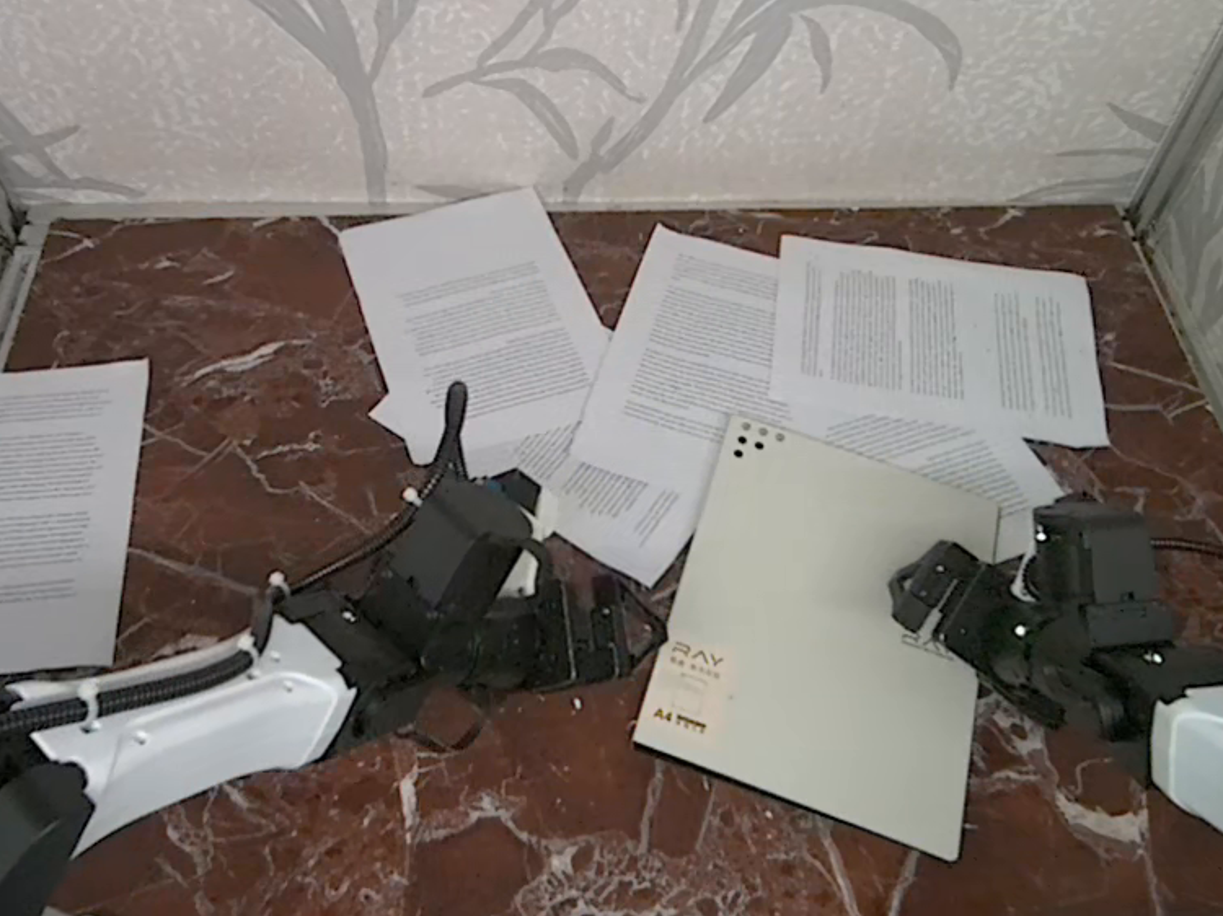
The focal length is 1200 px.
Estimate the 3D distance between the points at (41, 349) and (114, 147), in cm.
22.0
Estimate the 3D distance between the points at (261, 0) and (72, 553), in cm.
50.7
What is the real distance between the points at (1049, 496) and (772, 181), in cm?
42.0
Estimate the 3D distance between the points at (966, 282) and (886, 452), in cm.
23.6
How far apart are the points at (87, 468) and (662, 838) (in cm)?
57.0
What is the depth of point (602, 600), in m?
0.771
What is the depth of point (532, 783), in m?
0.874
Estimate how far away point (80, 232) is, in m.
1.231
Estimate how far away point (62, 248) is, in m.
1.219
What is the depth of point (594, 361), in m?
1.122
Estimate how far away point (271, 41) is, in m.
1.118
